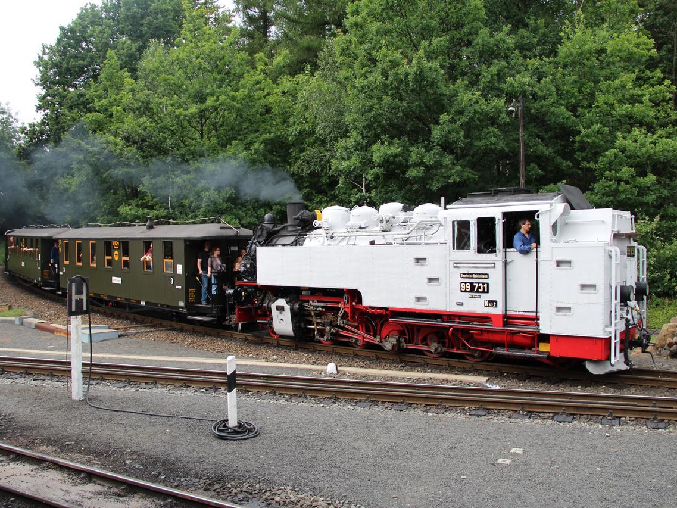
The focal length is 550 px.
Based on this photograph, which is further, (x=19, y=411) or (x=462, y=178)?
(x=462, y=178)

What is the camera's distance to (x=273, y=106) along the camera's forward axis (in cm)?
2505

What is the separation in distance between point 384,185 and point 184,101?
9.46 metres

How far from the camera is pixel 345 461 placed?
224 inches

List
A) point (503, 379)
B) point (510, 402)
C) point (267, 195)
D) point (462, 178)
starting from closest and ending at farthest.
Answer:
point (510, 402) → point (503, 379) → point (462, 178) → point (267, 195)

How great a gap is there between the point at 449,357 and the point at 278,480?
21.0ft

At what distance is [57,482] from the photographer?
5.34 metres

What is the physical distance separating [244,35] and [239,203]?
17.0 meters

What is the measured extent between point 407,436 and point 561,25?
2220 centimetres

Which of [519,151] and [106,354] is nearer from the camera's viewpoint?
[106,354]

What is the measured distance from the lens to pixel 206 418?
7.12m

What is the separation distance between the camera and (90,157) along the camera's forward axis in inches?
996

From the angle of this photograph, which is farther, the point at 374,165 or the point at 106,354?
the point at 374,165

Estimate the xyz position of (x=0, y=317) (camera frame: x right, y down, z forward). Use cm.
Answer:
(-1056, 197, 1724)

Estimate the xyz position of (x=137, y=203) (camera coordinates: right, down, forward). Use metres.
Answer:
(-9.07, -2.25, 24.84)

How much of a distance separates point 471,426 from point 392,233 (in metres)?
4.70

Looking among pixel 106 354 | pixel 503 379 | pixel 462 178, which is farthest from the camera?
pixel 462 178

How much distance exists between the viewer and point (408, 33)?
1914 centimetres

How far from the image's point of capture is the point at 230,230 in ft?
47.8

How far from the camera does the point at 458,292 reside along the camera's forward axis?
9465 millimetres

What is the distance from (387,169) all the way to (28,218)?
3733 centimetres

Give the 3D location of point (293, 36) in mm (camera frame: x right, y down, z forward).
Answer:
(-2516, -12261, 31067)

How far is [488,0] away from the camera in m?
21.3
